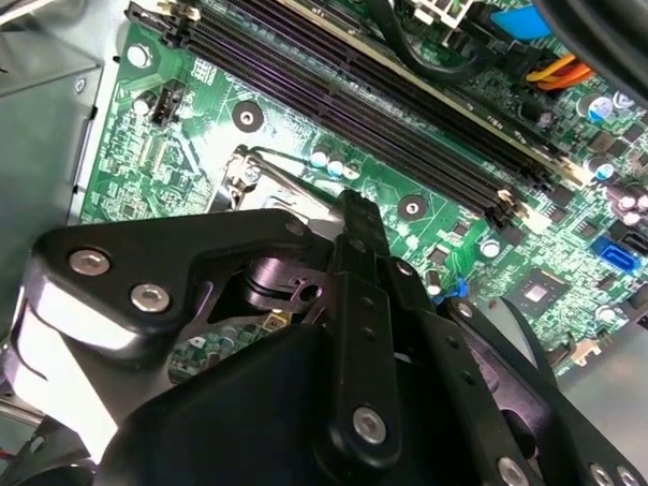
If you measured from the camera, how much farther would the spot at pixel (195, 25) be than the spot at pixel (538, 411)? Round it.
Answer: The depth of the spot at pixel (195, 25) exceeds that of the spot at pixel (538, 411) by 4 centimetres.
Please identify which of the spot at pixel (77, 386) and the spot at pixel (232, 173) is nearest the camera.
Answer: The nearer to the camera, of the spot at pixel (77, 386) and the spot at pixel (232, 173), is the spot at pixel (77, 386).
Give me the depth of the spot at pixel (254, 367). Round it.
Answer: As far as I can tell, the spot at pixel (254, 367) is 7 centimetres from the camera.
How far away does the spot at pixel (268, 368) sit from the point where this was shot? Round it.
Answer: The camera's distance to the spot at pixel (268, 368) comes out to 7 centimetres.
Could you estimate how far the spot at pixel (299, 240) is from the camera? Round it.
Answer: As far as I can tell, the spot at pixel (299, 240) is 11 centimetres from the camera.
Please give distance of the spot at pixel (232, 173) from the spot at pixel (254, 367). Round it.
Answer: distance from the spot at pixel (232, 173) to the spot at pixel (254, 367) is roughly 11 centimetres
